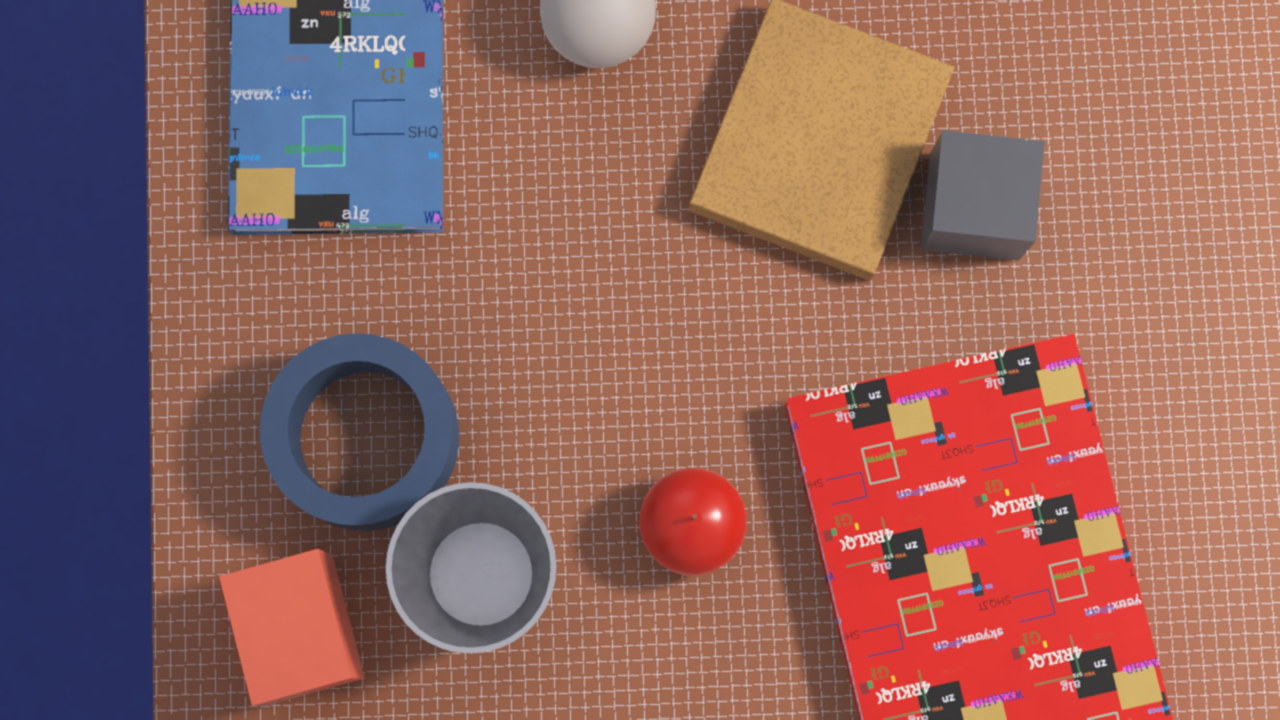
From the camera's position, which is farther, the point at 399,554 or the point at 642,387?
the point at 642,387

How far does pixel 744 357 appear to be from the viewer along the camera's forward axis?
51.87 inches

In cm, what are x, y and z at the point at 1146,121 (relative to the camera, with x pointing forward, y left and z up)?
(133.7, -29.7, 14.0)

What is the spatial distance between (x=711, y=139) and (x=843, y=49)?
9.3 cm

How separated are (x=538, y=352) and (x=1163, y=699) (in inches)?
15.82

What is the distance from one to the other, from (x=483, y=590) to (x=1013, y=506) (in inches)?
11.91

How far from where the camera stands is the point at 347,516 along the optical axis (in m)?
1.257

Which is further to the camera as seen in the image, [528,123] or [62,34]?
[62,34]

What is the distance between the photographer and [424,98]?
132.3 centimetres

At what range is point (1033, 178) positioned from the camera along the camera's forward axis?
127.3 centimetres

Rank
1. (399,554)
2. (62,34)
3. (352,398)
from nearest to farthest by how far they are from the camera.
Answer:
1. (399,554)
2. (352,398)
3. (62,34)

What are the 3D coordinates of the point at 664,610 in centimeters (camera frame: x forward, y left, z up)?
(129.7, -1.4, -14.2)

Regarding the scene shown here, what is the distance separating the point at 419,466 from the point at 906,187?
0.320 m

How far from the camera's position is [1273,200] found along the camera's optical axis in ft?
4.363

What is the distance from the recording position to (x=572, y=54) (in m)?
1.300

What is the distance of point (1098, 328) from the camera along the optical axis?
131.9cm

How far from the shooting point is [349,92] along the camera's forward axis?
1323mm
